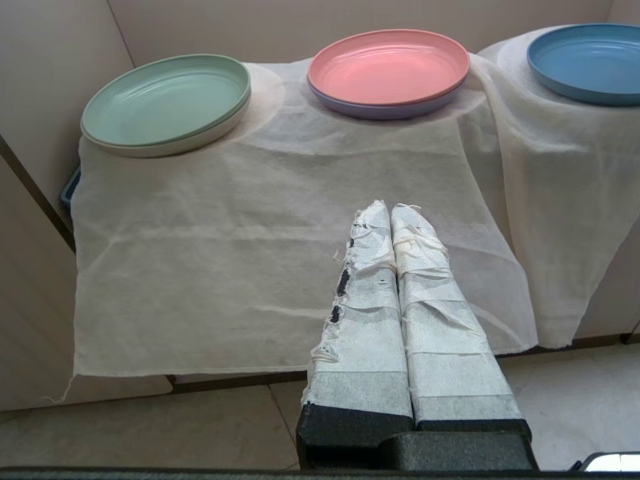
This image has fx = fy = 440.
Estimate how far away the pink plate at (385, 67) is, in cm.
54.2
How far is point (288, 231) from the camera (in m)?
0.47
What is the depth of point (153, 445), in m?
0.74
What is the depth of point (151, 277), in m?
0.47
